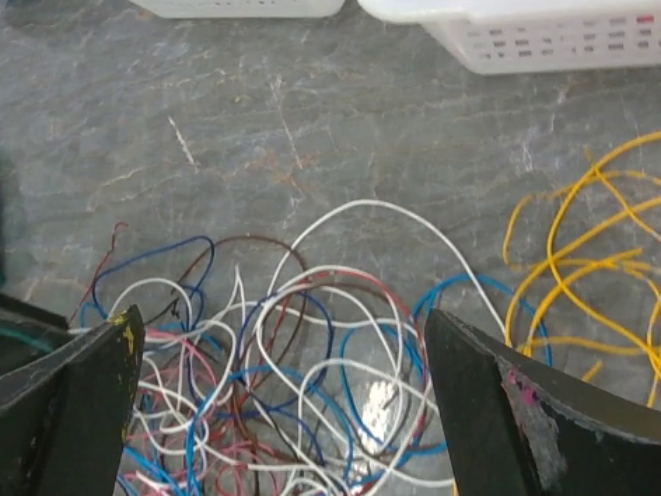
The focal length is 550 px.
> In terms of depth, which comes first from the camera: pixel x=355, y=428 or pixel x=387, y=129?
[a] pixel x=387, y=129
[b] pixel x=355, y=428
b
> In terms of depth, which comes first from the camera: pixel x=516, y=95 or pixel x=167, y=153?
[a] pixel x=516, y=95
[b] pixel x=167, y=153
a
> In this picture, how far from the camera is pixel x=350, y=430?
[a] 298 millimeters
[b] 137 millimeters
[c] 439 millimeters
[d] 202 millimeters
a
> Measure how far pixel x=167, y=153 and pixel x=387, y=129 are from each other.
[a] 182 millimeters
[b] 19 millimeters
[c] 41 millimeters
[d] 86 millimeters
a
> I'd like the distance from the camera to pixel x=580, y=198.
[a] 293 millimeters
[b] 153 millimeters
a
